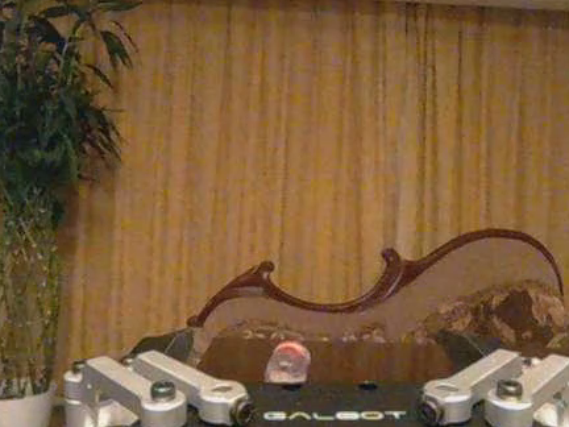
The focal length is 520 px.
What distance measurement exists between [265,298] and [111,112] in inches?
54.25

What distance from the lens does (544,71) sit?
9.692 feet

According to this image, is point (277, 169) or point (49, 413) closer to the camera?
point (49, 413)

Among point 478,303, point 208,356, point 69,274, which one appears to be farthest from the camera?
point 69,274

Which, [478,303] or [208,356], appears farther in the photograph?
[478,303]

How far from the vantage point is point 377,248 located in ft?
9.345

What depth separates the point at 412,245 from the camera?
9.447 ft

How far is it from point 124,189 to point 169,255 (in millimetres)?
437

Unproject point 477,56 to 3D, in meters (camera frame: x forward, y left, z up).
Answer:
(2.945, -1.104, 0.901)

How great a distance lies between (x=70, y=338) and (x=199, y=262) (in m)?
0.806

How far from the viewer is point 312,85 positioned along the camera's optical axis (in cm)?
290.0

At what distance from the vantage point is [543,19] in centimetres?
297.0

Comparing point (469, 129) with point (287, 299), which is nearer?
point (287, 299)

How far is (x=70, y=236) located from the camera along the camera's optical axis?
2836mm

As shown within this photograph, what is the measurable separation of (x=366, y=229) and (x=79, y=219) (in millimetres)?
1576

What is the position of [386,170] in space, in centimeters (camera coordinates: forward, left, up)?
(288.9, -57.0, 23.9)

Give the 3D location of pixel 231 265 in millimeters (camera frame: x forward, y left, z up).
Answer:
(2878, 294, -288)

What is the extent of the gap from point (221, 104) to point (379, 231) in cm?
112.2

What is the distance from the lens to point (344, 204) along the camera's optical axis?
9.497 ft

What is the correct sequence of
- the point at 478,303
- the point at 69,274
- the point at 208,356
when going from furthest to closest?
the point at 69,274
the point at 478,303
the point at 208,356

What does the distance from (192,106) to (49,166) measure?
935mm

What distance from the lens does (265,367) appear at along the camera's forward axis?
95.4 centimetres

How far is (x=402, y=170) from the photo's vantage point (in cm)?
289.1
